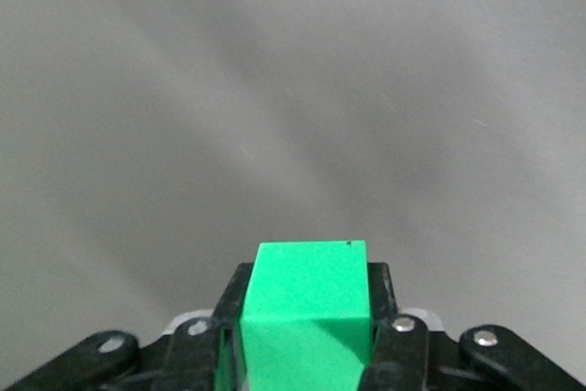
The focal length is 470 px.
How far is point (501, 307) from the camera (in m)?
0.304
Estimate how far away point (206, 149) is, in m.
0.279
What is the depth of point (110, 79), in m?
0.267
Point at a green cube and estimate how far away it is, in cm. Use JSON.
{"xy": [306, 324], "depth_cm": 11.8}
